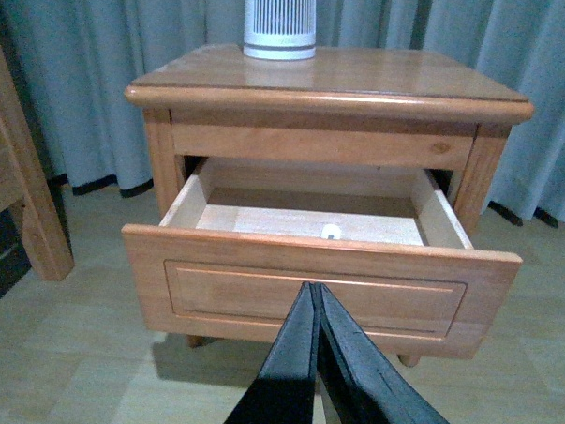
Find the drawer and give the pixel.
(221, 288)

